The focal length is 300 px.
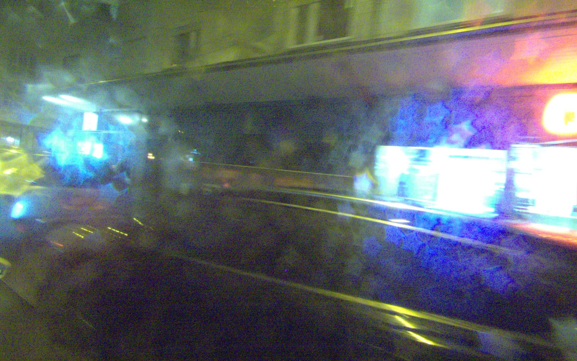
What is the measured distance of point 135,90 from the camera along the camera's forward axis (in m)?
9.28

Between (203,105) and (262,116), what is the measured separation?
8.00 ft

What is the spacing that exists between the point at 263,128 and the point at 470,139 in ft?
16.5

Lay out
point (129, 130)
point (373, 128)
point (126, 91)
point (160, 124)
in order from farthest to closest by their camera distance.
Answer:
point (129, 130) > point (160, 124) > point (126, 91) > point (373, 128)

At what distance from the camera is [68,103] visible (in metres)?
12.6

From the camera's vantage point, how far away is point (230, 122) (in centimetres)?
911

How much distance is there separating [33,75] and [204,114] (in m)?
24.5

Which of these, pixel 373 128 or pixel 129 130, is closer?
pixel 373 128

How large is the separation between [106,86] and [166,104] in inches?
71.6

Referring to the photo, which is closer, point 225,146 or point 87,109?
point 225,146

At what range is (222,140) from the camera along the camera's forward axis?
12.3 metres

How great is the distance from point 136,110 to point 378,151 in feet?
30.3

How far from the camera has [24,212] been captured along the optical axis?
12.7ft

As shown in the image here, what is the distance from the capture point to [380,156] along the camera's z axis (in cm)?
657

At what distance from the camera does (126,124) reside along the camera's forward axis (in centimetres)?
1184

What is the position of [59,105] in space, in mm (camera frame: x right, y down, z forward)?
(-10353, -3605, 13309)

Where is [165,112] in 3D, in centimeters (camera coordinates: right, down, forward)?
(-449, -265, 1073)

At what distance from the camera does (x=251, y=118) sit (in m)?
8.60

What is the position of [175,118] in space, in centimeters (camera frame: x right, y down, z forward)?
(-403, -239, 1046)

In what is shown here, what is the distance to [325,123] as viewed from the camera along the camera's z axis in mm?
7364

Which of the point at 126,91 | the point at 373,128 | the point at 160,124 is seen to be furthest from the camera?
the point at 160,124

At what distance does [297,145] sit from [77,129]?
1257 cm

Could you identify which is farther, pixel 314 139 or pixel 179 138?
pixel 179 138
